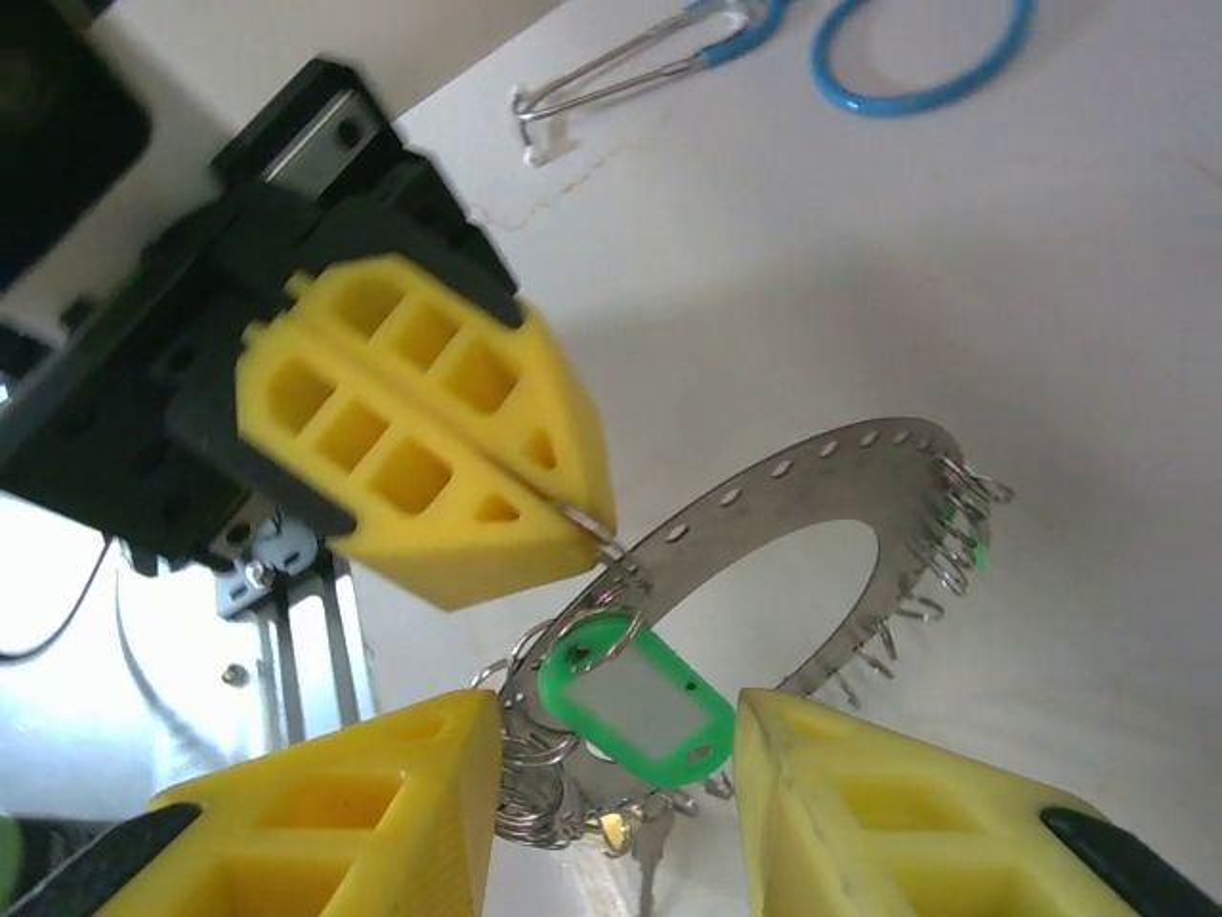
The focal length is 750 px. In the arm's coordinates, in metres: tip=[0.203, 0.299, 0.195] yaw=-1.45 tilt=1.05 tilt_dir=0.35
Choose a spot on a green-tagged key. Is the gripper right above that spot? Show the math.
Green-tagged key: pixel (669, 717)
Where the gripper would land: (819, 840)
Gap right in the image ≈ -0.004 m
Gap up in the image ≈ 0.009 m
Image right, in the arm's axes = (cos(yaw), sin(yaw)) = (cos(-1.45), sin(-1.45)) = (0.121, -0.993)
Image up, in the arm's axes = (-sin(yaw), cos(yaw)) = (0.993, 0.121)
Move = gap right × image right + gap up × image up = -0.004 × (0.121, -0.993) + 0.009 × (0.993, 0.121) = (0.008, 0.005) m
New position = tip + move = (0.203, 0.299) + (0.008, 0.005) = (0.211, 0.304) m
Distance to move = √(0.008² + 0.005²) = 0.009 m
Lined up (within 0.02 m)? 0.009 < 0.02, so yes
